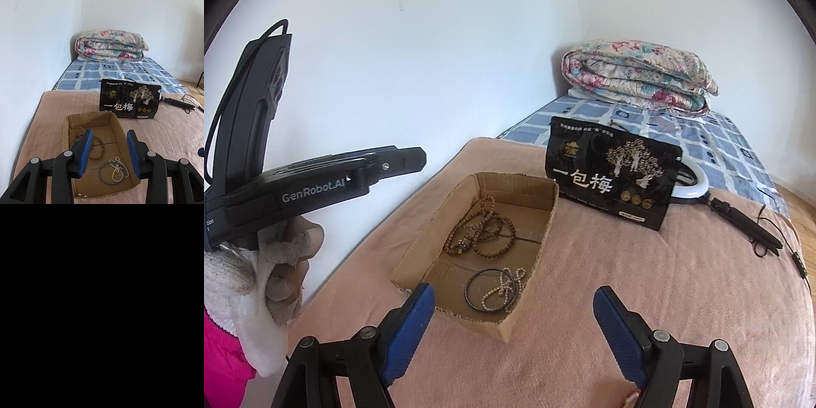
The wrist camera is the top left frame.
Query: What's the black snack bag @ (129, 101)'s width? I need it in cm. A rough figure will do. Use a full sentence.
Result: From the image, the width of the black snack bag @ (129, 101) is estimated at 14 cm.
Query: Which one is closer up, the folded floral quilt @ (110, 45) or the black snack bag @ (129, 101)? Use a full sentence.
Result: For the folded floral quilt @ (110, 45) versus the black snack bag @ (129, 101), closer to the camera is the black snack bag.
